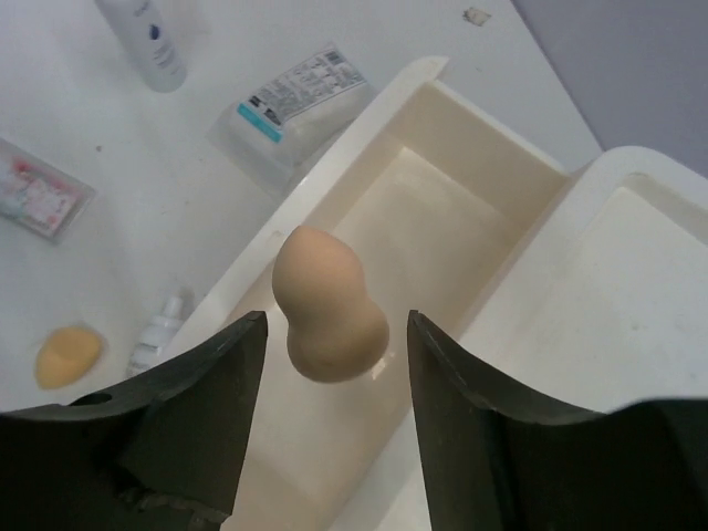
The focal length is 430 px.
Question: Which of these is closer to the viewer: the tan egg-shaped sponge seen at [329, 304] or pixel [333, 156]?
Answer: the tan egg-shaped sponge seen at [329, 304]

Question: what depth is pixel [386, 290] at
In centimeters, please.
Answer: ~26.8 centimeters

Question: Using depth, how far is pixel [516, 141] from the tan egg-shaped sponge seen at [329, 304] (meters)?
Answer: ~0.137 meters

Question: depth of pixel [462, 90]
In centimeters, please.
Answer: ~47.9 centimeters

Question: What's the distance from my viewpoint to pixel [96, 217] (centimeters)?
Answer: ~42.0 centimeters

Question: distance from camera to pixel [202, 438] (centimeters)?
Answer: ~8.8 centimeters

